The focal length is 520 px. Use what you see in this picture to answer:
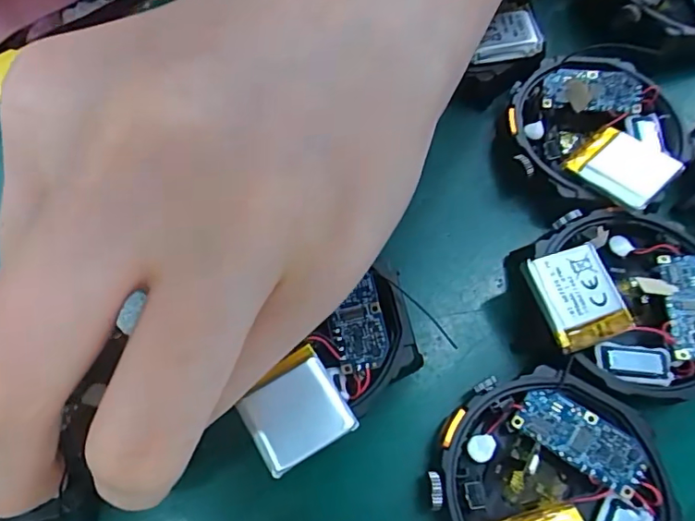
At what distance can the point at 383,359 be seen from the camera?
124mm

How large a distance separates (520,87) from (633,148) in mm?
39

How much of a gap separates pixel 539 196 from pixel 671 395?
2.31 inches

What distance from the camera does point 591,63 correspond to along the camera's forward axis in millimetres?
167

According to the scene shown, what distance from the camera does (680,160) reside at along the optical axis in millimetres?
153

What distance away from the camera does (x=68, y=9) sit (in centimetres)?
28.8

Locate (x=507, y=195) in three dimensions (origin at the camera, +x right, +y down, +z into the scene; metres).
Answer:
(0.046, -0.019, 0.156)

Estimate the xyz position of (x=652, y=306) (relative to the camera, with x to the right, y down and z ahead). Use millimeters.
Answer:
(78, 12, 143)

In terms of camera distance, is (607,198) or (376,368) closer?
(376,368)

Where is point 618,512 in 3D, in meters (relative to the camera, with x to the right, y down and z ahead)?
(0.058, 0.054, 0.118)

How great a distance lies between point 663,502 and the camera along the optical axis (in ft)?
0.383

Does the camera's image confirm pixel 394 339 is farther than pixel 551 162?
No

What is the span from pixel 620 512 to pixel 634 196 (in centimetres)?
7.7

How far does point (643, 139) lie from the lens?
0.166 m

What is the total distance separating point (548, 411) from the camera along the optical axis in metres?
0.124

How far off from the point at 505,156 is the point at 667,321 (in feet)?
0.196

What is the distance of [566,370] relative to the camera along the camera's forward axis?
0.125m

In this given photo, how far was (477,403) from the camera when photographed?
0.123m

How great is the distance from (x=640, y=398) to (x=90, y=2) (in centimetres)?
32.5

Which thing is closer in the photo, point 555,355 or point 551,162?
point 555,355
